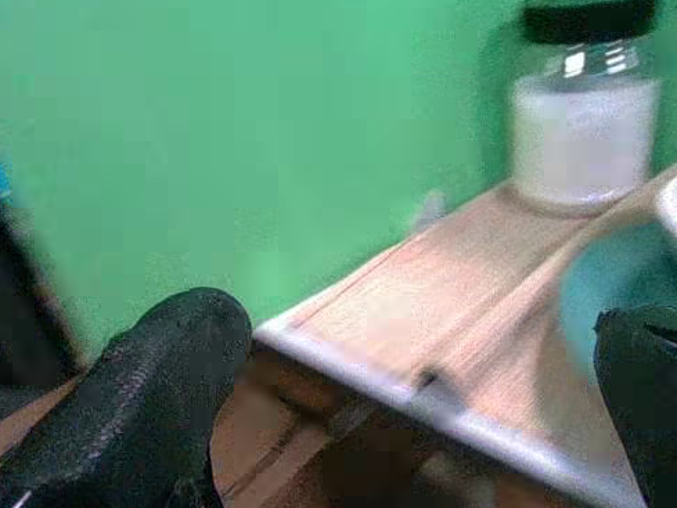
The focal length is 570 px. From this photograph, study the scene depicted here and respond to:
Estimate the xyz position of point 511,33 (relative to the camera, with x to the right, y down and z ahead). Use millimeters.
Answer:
(133, -168, 430)

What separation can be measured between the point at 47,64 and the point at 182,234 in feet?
0.33

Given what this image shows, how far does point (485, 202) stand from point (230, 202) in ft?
0.70

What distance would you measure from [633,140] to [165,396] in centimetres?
41.1

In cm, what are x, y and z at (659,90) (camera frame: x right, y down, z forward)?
(24.8, -12.7, 42.6)

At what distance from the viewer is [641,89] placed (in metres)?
0.38

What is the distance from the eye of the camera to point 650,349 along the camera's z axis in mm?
78

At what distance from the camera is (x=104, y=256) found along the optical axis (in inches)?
11.40

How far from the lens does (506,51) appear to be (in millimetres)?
430

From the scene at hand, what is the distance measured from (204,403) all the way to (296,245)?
0.28 meters

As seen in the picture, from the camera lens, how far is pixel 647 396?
7.9cm

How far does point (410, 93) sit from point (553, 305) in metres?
0.17

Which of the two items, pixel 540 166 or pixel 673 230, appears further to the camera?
pixel 540 166

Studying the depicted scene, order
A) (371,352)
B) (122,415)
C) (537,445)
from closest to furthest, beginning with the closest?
(122,415), (537,445), (371,352)

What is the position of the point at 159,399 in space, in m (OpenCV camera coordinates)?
(-0.022, 0.018, 0.069)

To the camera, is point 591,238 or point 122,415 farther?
point 591,238

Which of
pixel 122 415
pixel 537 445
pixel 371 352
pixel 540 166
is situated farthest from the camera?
pixel 540 166

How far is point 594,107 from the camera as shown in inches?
14.95

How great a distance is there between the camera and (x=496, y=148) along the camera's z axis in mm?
454

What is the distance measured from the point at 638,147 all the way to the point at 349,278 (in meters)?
0.23

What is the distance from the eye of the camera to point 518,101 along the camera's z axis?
40.6cm

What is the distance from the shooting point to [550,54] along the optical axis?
0.38 meters

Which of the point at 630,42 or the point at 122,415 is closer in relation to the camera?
the point at 122,415
